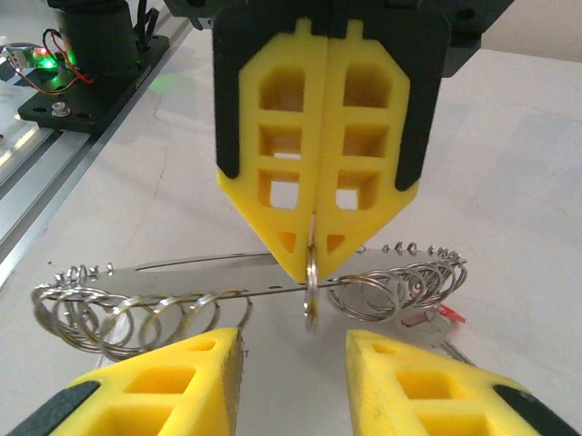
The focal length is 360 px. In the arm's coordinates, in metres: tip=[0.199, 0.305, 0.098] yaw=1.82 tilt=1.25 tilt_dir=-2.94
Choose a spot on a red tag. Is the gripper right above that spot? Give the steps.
Red tag: at (447, 315)
Where the gripper would land: (266, 433)
Gap right in the picture ≈ 0.101 m
Gap up in the picture ≈ 0.063 m
Picture right, in the arm's axes = (cos(yaw), sin(yaw)) = (cos(1.82), sin(1.82)) = (-0.247, 0.969)
Picture up, in the arm's axes = (-sin(yaw), cos(yaw)) = (-0.969, -0.247)
Move = gap right × picture right + gap up × picture up = 0.101 × (-0.247, 0.969) + 0.063 × (-0.969, -0.247) = (-0.086, 0.082) m
Goal = tip + move = (0.199, 0.305) + (-0.086, 0.082) = (0.113, 0.387) m
Length of the move = √((-0.086)² + 0.082²) = 0.119 m
Lined up (within 0.02 m)? 0.119 ≥ 0.02, so no
